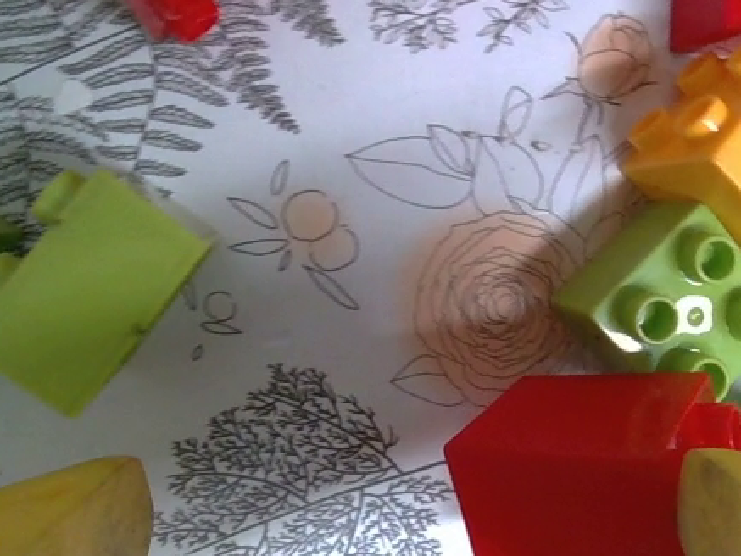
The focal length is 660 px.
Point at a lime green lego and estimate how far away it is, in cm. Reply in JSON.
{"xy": [68, 309], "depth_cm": 9.3}
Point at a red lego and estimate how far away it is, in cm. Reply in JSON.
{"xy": [567, 470], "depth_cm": 9.9}
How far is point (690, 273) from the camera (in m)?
0.123
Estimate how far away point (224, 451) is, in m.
0.129
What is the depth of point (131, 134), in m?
0.123
